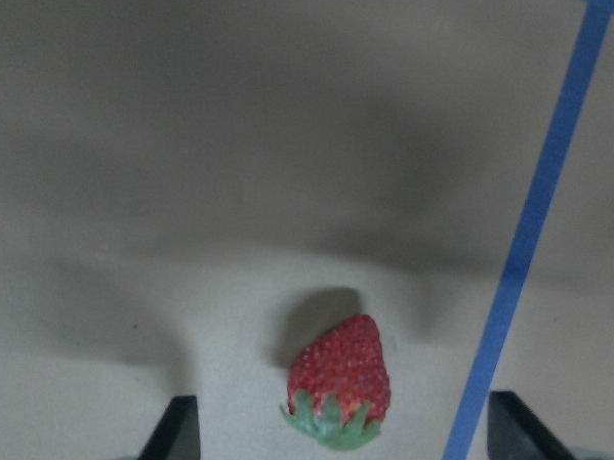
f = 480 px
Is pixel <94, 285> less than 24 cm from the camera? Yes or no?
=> Yes.
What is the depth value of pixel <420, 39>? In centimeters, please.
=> 14.3 cm.
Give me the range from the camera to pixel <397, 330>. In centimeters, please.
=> 15.9 cm.
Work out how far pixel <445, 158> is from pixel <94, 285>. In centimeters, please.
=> 11.3 cm.
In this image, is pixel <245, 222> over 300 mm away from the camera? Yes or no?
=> No.
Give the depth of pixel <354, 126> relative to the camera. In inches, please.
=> 5.7 in.
